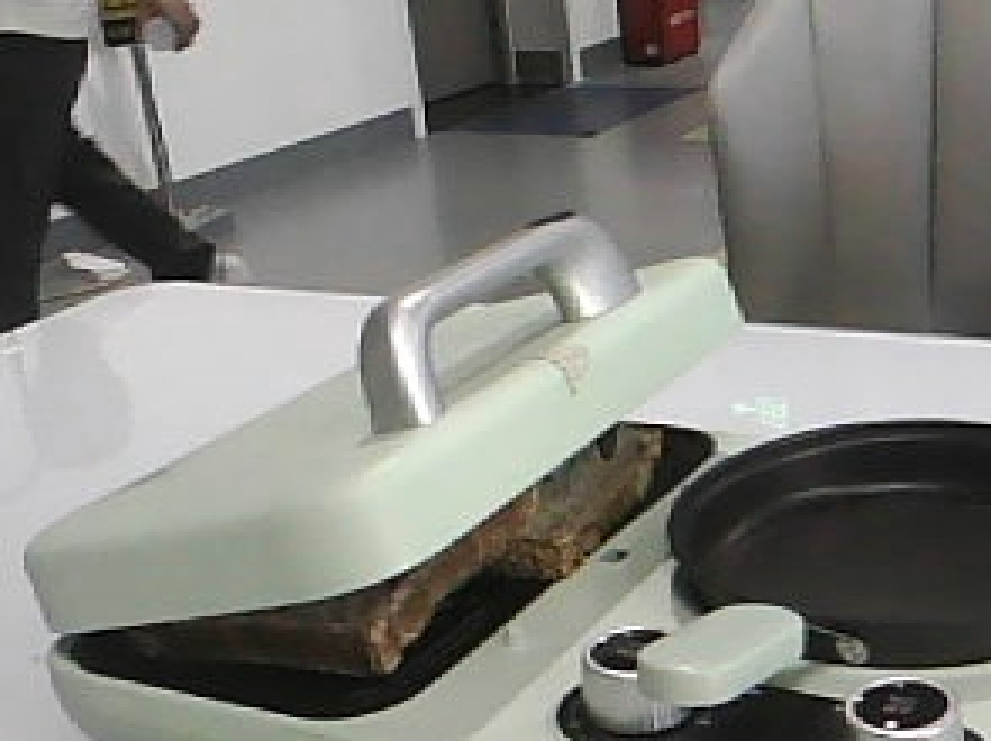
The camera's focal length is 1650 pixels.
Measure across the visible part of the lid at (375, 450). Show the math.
True span: about 21.6 cm
Opposite edges: (115, 626), (637, 273)
Apparent span = sqrt((637 - 115)^2 + (626 - 273)^2) = 630 px
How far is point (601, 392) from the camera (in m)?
0.566
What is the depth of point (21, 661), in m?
0.686
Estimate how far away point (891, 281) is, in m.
1.884
